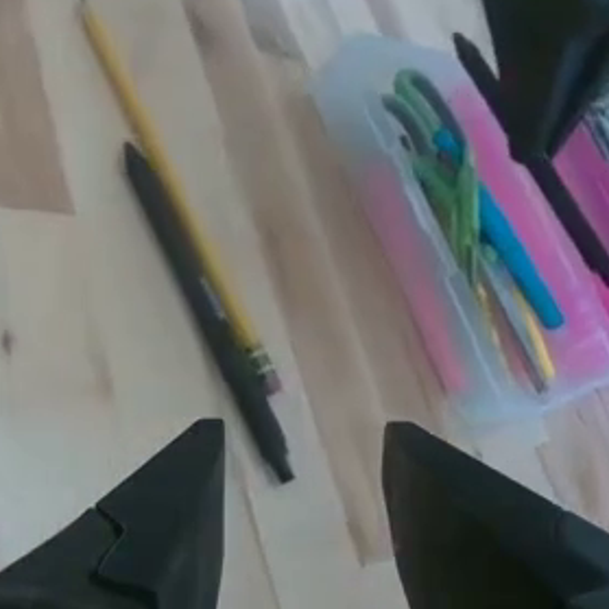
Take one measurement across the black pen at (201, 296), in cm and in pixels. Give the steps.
True size ≈ 14.7 cm
Edges: (127, 144), (290, 479)
Apparent size = √((290 − 127)² + (479 − 144)²) = 373 px
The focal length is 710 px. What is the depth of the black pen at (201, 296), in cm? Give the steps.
Depth = focal length × true size / apparent size = 710 × 14.7 / 373 = 28.0 cm
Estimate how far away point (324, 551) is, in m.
0.264
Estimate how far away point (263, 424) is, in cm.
26.5
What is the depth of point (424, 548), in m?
0.088
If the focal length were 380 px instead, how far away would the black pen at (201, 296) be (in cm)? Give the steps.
Depth = focal length × true size / apparent size = 380 × 14.7 / 373 = 15.0 cm
